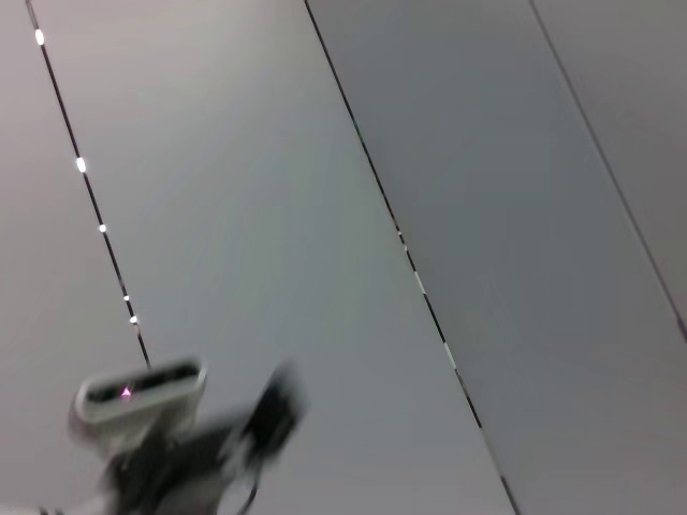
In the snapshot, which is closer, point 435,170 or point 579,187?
point 579,187

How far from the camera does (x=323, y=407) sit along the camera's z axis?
91.3 cm

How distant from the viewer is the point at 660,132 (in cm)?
57.6

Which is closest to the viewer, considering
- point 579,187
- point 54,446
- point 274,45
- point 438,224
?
point 579,187

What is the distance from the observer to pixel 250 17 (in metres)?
1.052

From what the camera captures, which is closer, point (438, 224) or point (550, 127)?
point (550, 127)

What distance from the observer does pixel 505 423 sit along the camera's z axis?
0.910m

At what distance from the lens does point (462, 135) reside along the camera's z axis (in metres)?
0.817

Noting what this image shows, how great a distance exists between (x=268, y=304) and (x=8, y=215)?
0.361 meters

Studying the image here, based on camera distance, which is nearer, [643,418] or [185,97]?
[643,418]

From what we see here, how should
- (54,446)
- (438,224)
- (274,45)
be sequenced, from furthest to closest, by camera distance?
(274,45), (438,224), (54,446)

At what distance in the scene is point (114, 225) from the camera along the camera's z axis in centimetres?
90.0

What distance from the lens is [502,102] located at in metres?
0.738

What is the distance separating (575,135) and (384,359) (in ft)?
1.445

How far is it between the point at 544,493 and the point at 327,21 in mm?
765

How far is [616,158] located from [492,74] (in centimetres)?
18.8

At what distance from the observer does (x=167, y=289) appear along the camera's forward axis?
0.897 meters

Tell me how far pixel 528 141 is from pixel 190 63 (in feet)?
1.802

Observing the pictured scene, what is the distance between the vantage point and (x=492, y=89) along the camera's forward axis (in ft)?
2.455

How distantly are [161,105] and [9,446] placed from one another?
1.657 ft

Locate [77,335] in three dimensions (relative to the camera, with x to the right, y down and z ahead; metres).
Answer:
(-0.354, 0.099, 0.849)

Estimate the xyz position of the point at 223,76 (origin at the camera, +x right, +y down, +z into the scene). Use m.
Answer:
(-0.196, -0.283, 1.009)

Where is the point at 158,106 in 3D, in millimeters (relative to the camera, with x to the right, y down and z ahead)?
(-284, -226, 966)
